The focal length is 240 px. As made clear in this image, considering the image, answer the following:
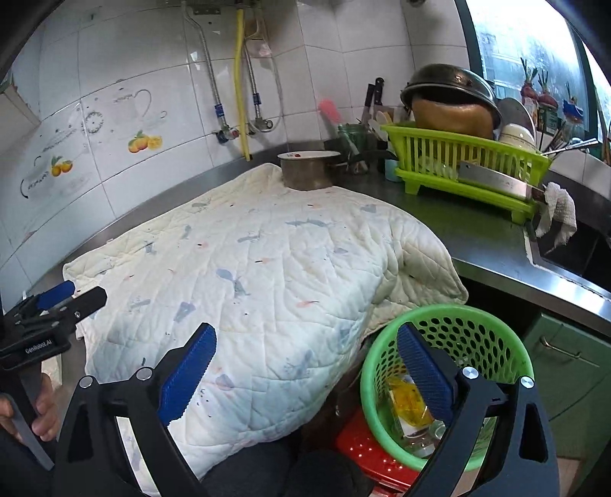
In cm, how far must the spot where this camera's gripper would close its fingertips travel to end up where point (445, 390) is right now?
8.4

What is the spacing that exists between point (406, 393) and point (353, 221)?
0.343 meters

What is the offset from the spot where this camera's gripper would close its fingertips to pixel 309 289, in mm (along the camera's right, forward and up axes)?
(5, 189, -5)

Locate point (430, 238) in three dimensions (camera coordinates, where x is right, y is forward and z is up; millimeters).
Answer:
(220, 369, 37)

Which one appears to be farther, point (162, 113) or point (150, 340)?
point (162, 113)

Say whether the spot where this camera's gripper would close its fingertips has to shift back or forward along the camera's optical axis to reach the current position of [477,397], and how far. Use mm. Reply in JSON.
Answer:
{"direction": "back", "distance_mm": 79}

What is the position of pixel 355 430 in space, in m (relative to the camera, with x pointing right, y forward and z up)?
(0.107, 0.393, -0.360)

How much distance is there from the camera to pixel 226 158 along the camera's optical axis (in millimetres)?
661

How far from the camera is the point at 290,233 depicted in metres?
0.451

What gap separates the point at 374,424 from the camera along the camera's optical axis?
0.213 m

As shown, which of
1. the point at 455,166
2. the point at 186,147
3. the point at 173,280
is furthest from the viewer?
the point at 186,147

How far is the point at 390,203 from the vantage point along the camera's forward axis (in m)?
0.517

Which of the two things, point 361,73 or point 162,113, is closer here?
point 162,113

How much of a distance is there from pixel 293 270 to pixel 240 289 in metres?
0.085

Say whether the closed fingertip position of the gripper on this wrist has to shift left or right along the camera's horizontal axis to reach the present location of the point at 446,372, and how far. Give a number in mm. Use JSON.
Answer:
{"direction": "right", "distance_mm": 50}

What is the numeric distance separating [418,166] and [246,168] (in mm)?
519

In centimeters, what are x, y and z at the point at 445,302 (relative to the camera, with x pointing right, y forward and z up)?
(27.5, 39.6, -8.4)

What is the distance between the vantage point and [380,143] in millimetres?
687

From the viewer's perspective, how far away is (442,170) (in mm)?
459

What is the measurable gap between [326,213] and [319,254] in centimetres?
15.1

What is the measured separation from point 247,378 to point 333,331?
0.127 m

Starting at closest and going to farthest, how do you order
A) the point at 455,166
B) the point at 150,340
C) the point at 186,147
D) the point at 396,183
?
the point at 150,340
the point at 455,166
the point at 186,147
the point at 396,183

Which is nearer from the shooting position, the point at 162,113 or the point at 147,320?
the point at 147,320

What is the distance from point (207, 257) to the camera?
43.0 centimetres

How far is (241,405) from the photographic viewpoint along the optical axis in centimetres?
20.5

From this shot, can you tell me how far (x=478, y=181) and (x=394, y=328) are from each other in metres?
0.372

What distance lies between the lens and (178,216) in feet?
1.875
